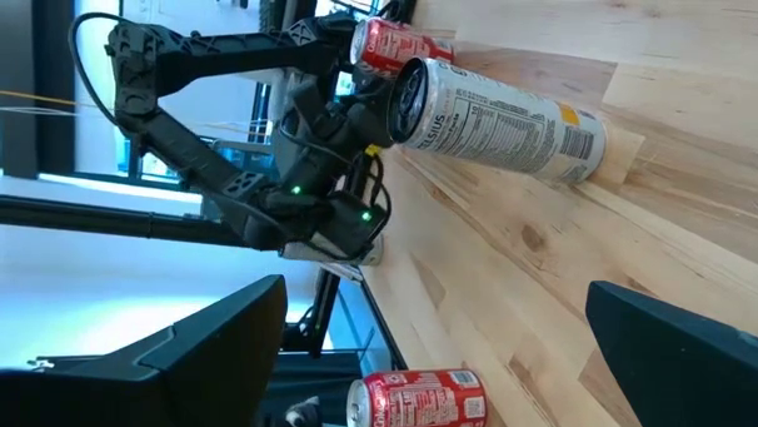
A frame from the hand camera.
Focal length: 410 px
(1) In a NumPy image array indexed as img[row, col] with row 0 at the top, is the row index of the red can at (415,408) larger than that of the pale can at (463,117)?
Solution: yes
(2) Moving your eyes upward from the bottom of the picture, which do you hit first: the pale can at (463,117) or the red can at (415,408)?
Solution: the red can
